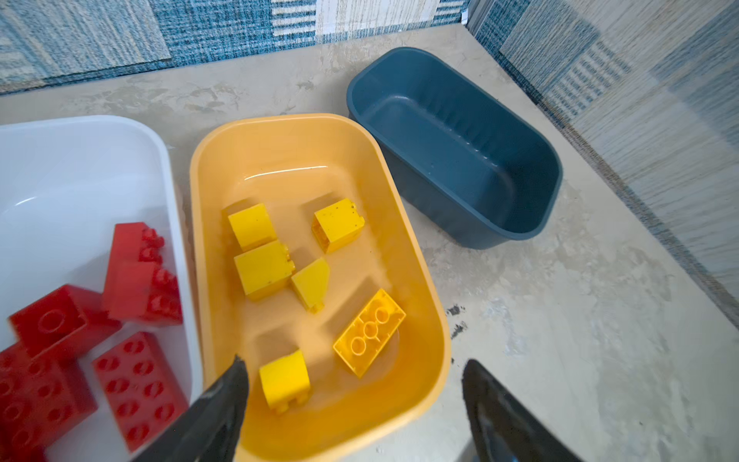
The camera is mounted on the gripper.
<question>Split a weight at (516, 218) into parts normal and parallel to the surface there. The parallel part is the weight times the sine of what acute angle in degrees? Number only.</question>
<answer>82</answer>
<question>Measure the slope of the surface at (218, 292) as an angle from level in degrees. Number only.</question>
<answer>84</answer>
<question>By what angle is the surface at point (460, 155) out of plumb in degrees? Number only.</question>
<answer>87</answer>
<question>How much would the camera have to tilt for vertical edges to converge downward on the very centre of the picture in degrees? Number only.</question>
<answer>28</answer>
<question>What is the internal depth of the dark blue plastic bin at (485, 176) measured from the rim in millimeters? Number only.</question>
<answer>63</answer>
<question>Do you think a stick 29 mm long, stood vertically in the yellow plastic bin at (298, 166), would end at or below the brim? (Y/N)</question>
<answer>Y</answer>
